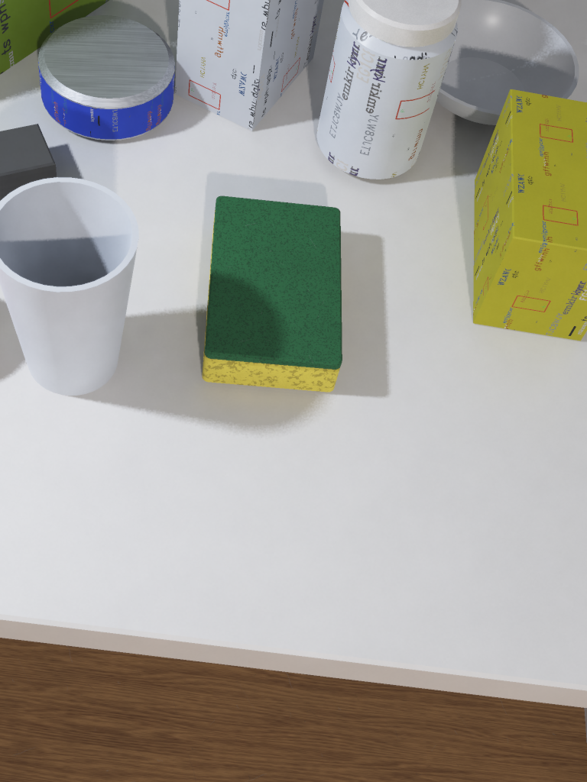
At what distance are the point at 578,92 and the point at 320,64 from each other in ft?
0.612

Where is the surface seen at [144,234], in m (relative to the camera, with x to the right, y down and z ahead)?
(-0.089, -0.094, 0.634)

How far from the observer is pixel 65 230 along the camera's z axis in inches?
21.04

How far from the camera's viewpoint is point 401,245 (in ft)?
2.154

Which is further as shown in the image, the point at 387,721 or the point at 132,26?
the point at 387,721

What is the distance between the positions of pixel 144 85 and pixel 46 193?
0.557ft

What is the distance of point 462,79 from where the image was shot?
742 mm

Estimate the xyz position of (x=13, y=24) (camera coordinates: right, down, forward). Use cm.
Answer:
(-17.8, -23.3, 67.2)

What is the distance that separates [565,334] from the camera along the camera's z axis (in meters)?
0.630

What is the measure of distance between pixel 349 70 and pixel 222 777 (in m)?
0.768

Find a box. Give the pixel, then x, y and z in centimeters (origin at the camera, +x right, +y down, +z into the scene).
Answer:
(533, 219), at (13.0, -9.3, 57.3)

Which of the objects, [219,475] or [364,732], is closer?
[219,475]

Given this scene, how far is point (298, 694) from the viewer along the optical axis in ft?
3.792

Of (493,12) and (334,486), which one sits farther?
(493,12)

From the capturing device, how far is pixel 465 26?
752mm

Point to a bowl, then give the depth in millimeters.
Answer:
[504, 59], 756 millimeters

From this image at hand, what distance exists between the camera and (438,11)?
590 mm

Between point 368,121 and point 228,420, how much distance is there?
206mm

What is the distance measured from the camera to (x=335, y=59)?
629mm
